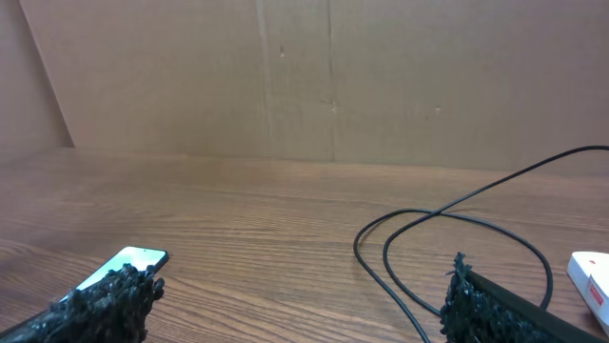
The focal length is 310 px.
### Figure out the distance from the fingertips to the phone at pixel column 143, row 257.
15.1 inches

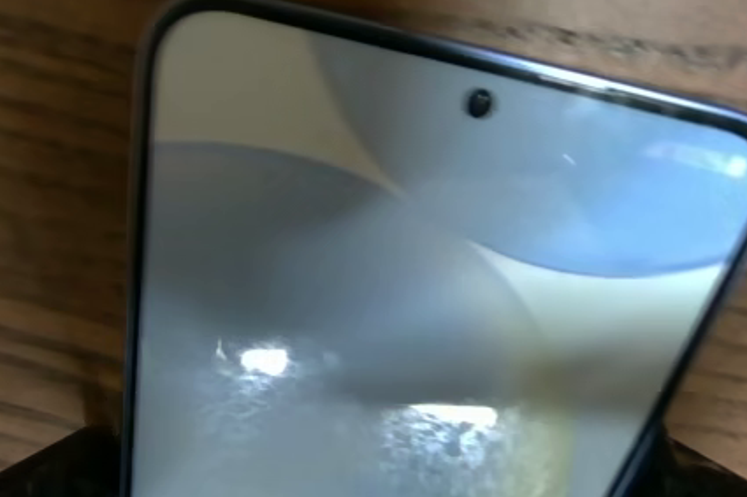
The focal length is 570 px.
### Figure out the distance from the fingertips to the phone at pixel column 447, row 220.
1.8 inches

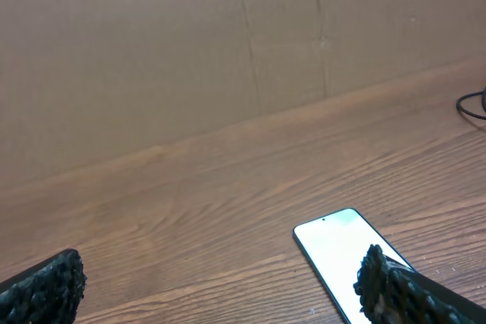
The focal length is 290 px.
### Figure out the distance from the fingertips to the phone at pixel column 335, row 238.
9.2 inches

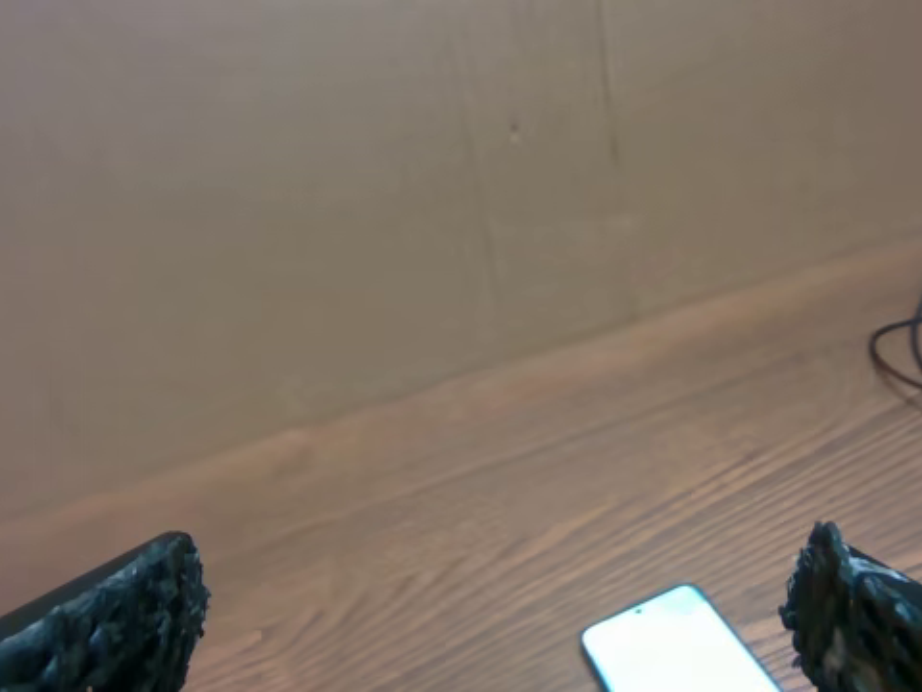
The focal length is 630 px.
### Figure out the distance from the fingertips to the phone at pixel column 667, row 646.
11.1 inches

